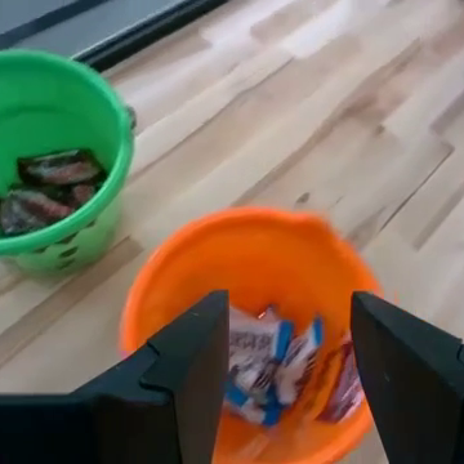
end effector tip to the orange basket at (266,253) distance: 0.210 metres.
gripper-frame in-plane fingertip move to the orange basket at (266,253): 0.001 metres to the left, then 0.066 metres down.
